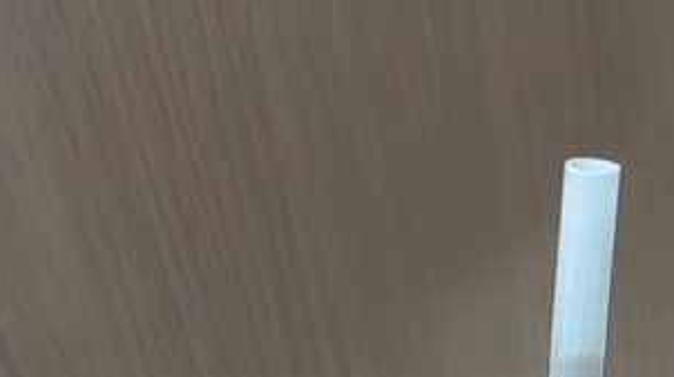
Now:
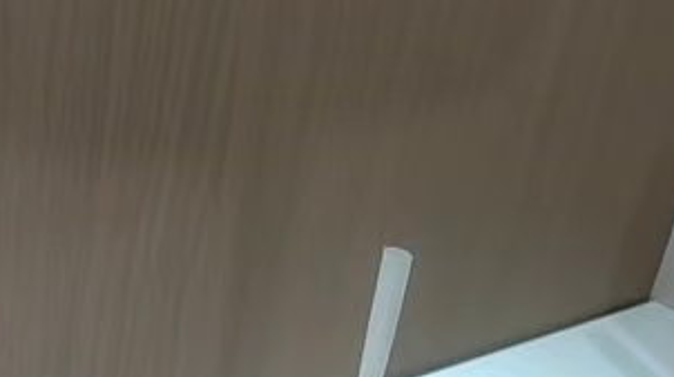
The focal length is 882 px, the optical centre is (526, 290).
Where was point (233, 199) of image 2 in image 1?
out of view
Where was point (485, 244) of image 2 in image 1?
[670, 312]
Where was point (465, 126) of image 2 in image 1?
hidden
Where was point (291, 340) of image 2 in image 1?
out of view
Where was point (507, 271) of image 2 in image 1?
out of view
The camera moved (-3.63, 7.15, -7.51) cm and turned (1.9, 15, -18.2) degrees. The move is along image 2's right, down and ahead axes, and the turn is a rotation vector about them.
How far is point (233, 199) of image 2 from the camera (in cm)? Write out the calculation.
In image 1: out of view, so can't triangulate
Depth by eye: about 44.5 cm
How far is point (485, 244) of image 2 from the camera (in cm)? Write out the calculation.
In image 1: (670, 312)
Lens distortion: small
Without the rotation = (670, 312) rotated by (-1.9, -15, 18.2) degrees = (423, 348)
Disparity in y = 348 - 244 = 104 px
Pixels from centre = 348 - 290 = 58 px
Depth = (focal length * move down - pixels from centre * move ahead) / disparity = (882 * 7.15 - 58 * (-7.51)) / 104 = (6306.3 - (-435.58)) / 104 = 6741.88 / 104 = 64.8 cm
